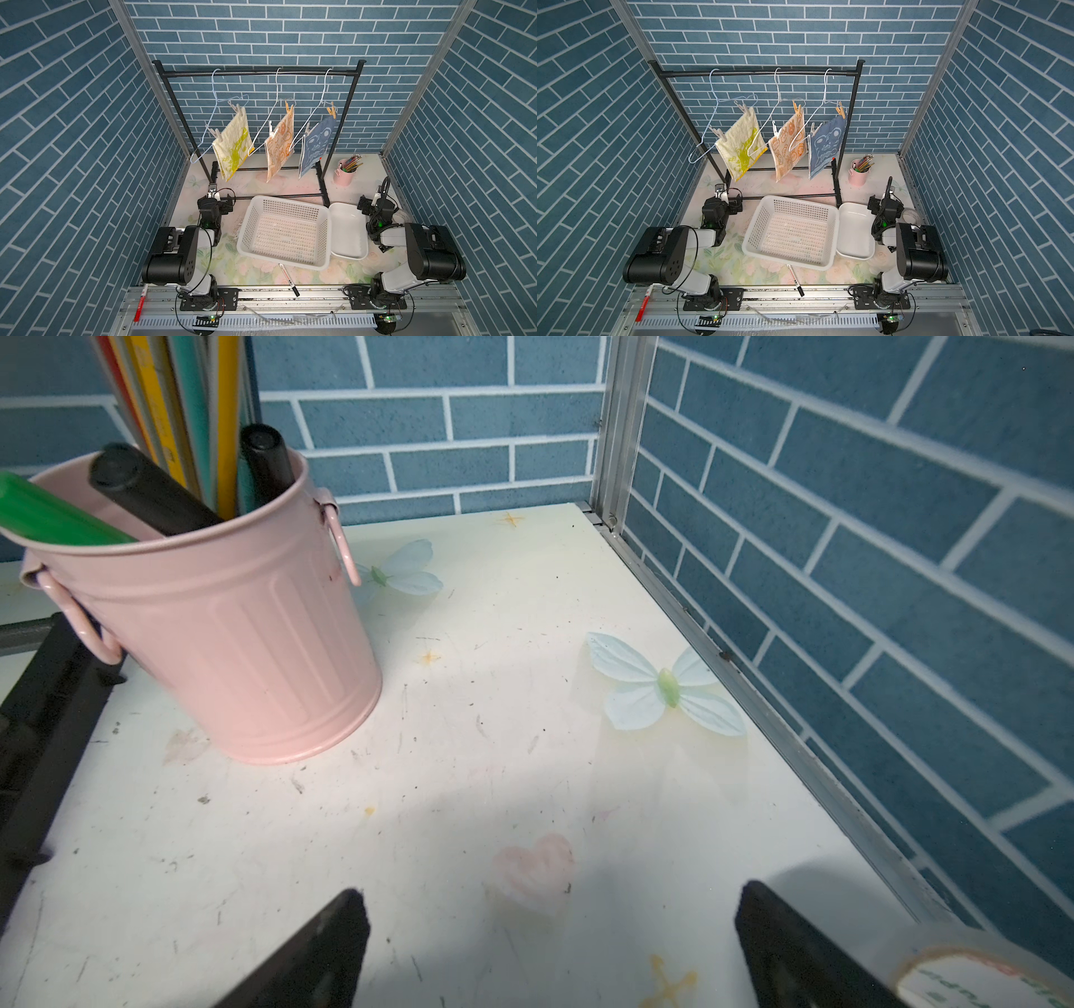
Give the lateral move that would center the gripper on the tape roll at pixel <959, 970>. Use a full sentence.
The sideways correction needed to align the end effector with the tape roll at pixel <959, 970> is 14.4 centimetres right.
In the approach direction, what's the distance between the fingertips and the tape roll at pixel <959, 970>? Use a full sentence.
In the gripper's forward direction, the gap from the tips to the tape roll at pixel <959, 970> measures 1.4 centimetres.
